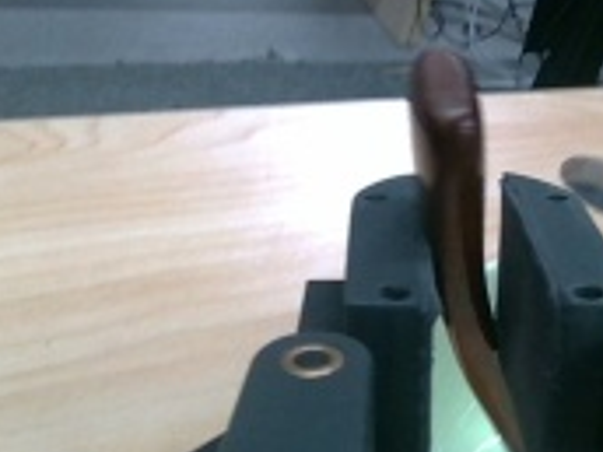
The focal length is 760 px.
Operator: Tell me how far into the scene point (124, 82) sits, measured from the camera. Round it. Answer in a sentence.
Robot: The camera is separated from point (124, 82) by 1.4 metres.
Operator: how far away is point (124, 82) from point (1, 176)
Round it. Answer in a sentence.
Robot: The direct distance between point (1, 176) and point (124, 82) works out to 1.1 metres.
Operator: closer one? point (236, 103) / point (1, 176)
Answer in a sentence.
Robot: Out of point (236, 103) and point (1, 176), closest to the camera is point (1, 176).
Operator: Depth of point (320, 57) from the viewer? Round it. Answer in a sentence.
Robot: The z-distance from the camera to point (320, 57) is 1.6 metres.
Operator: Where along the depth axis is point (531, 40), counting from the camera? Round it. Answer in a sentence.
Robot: The range from the camera to point (531, 40) is 1.5 metres.
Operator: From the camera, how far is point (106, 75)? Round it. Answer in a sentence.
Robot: From where the picture was taken, point (106, 75) is about 1.4 metres away.
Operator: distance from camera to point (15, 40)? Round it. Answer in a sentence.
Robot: The scene depth at point (15, 40) is 1.4 metres.
